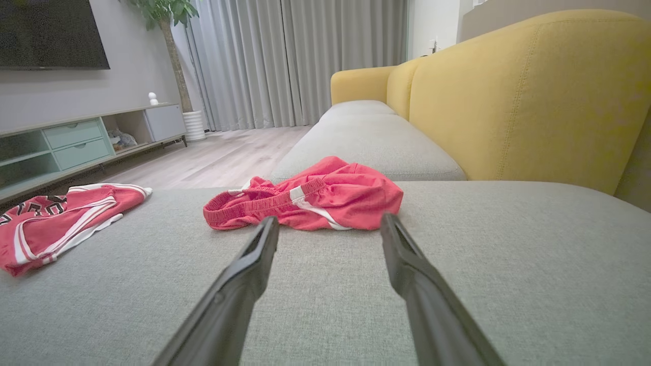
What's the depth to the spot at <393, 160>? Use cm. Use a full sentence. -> Seen from the camera, the spot at <393, 160> lies at a depth of 69.8cm.
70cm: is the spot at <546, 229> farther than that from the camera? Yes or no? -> No.
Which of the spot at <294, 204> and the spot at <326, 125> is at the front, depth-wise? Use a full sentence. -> Between the spot at <294, 204> and the spot at <326, 125>, the lens is nearest to the spot at <294, 204>.
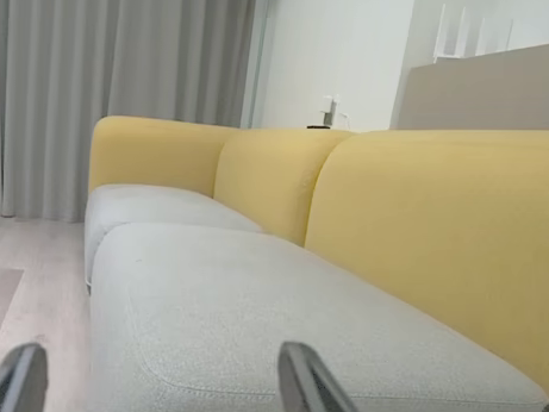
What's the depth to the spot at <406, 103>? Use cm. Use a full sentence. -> Seen from the camera, the spot at <406, 103> lies at a depth of 204.5cm.
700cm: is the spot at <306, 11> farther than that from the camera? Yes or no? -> No.
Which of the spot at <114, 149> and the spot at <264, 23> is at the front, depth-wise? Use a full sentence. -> Between the spot at <114, 149> and the spot at <264, 23>, the lens is nearest to the spot at <114, 149>.
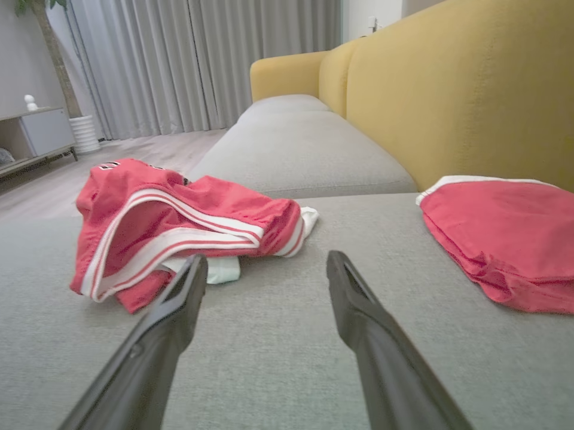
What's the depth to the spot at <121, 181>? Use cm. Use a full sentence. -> Seen from the camera, the spot at <121, 181> lies at a depth of 26.3cm.
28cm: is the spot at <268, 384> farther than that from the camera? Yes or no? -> No.
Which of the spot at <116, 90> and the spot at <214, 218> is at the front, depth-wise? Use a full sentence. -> Between the spot at <116, 90> and the spot at <214, 218>, the lens is nearest to the spot at <214, 218>.
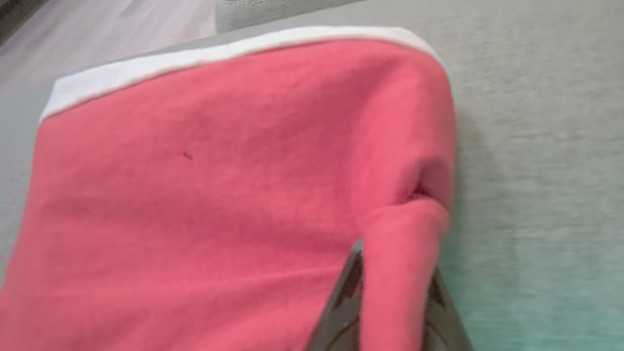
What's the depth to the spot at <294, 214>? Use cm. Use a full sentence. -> Seen from the camera, the spot at <294, 214> lies at a depth of 11.2cm.
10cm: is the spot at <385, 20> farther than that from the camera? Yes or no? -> Yes.
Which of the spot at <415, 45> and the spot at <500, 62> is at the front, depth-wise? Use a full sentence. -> Between the spot at <415, 45> and the spot at <500, 62>, the lens is nearest to the spot at <415, 45>.
